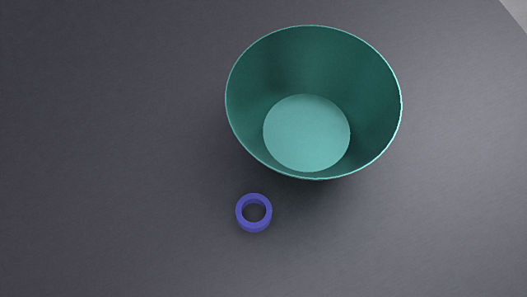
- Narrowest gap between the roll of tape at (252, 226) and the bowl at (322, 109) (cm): 4.0
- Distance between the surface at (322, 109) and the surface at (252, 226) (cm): 20.4
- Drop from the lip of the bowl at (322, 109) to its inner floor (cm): 9.7
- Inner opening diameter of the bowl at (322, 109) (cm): 21.5
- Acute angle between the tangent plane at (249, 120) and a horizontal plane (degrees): 62
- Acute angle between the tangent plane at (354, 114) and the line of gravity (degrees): 29
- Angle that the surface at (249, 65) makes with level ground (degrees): 68
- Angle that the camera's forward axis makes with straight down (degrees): 24
